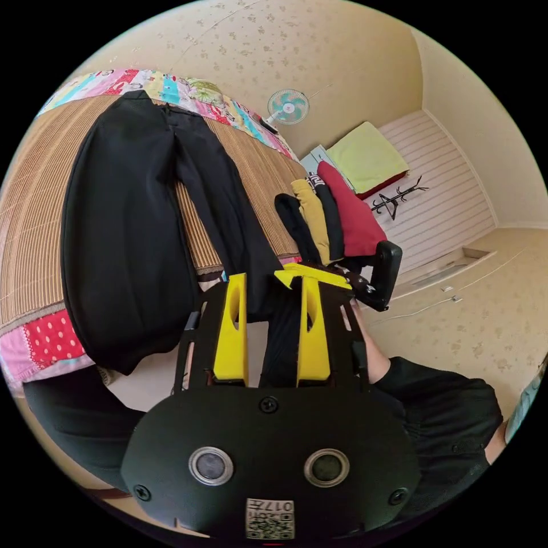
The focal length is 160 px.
Query: Which one is farther, camera-wise: the spot at (180,294) or the spot at (409,188)?
Result: spot at (409,188)
Query: What's the range from the camera to the spot at (328,170)? [centimeters] Just the number.
Result: 52.9
Query: Of the spot at (190,294) and the spot at (306,245), which lies nearer to the camera?
Result: spot at (190,294)
Query: What's the distance to the spot at (139,221) from the camera position? [centimeters] Just the number.
Result: 21.3
Query: So how far away from us is the spot at (306,375) in this picture? [centimeters] Just the number.
Result: 6.2
Query: How much is the distance from the spot at (409,188) to the spot at (306,245)? [centimeters] Just the number.
Result: 240.2
